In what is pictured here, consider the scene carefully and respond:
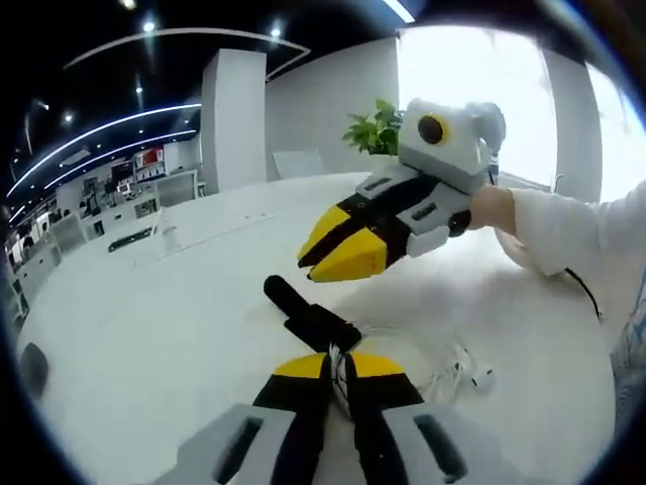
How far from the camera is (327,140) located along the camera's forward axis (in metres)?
2.515

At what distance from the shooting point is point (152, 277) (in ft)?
0.674

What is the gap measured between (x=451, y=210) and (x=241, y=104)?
2.850 m

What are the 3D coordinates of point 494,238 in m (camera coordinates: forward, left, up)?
(0.308, -0.292, 0.030)

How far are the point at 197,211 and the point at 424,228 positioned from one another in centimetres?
61.6

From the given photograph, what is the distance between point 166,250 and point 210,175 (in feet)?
8.412

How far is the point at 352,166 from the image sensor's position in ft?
8.007

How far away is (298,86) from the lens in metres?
2.434

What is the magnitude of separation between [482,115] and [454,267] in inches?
6.68

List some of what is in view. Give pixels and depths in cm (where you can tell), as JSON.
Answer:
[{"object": "white wired earphones", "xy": [465, 372], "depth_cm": 10.2}, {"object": "green plant", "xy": [377, 128], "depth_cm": 67.7}, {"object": "round white table", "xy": [151, 333]}, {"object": "black Velcro strap", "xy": [303, 308], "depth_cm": 16.3}]

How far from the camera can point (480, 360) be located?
10.7 centimetres

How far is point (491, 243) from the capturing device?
0.952 ft

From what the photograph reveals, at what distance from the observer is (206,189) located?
2475 millimetres

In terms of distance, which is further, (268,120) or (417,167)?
(268,120)

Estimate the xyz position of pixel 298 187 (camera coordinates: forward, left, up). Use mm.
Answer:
(775, 135, 258)

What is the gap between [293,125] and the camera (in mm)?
2784

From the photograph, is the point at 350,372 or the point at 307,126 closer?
the point at 350,372

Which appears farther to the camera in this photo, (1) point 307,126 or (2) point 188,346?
(1) point 307,126
